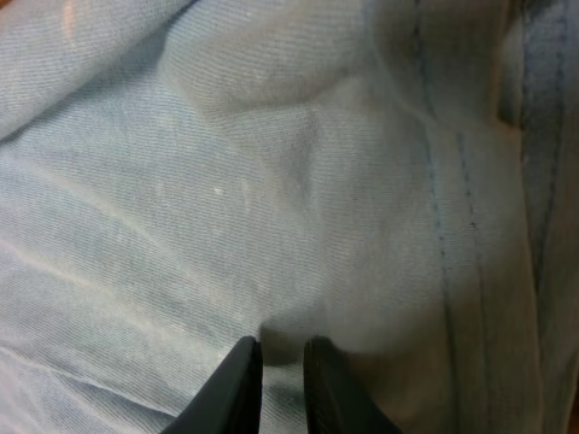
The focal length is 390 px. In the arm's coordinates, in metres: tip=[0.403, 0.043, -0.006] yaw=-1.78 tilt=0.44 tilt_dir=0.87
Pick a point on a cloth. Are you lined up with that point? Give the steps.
Cloth: at (203, 181)
Where the gripper would land: (284, 355)
Gap right in the picture ≈ -0.023 m
Gap up in the picture ≈ 0.041 m
Picture right, in the arm's axes = (cos(yaw), sin(yaw)) = (cos(-1.78), sin(-1.78)) = (-0.208, -0.978)
Picture up, in the arm's axes = (-sin(yaw), cos(yaw)) = (0.978, -0.208)
Move = gap right * picture right + gap up * picture up = -0.023 * (-0.208, -0.978) + 0.041 * (0.978, -0.208) = (0.045, 0.014) m
Goal = tip + move = (0.403, 0.043) + (0.045, 0.014) = (0.448, 0.057) m
Length of the move = sqrt(0.045^2 + 0.014^2) = 0.047 m
Lined up (within 0.02 m)? 0.047 >= 0.02, so no
